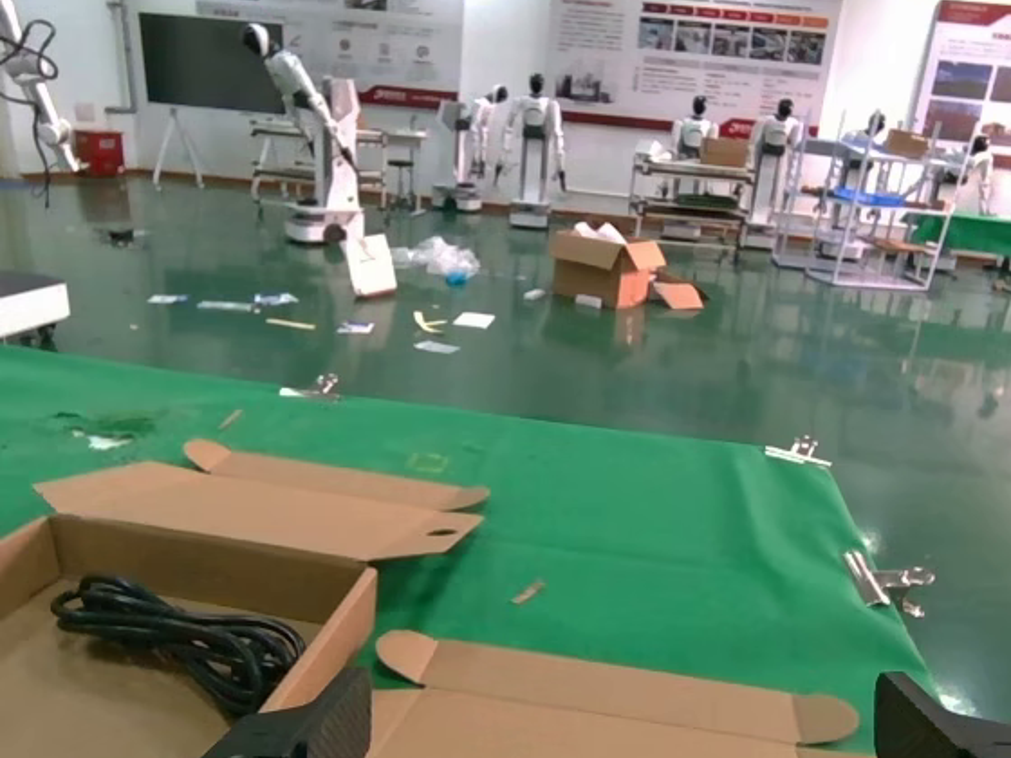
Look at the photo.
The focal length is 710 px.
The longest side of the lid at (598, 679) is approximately 284 mm.
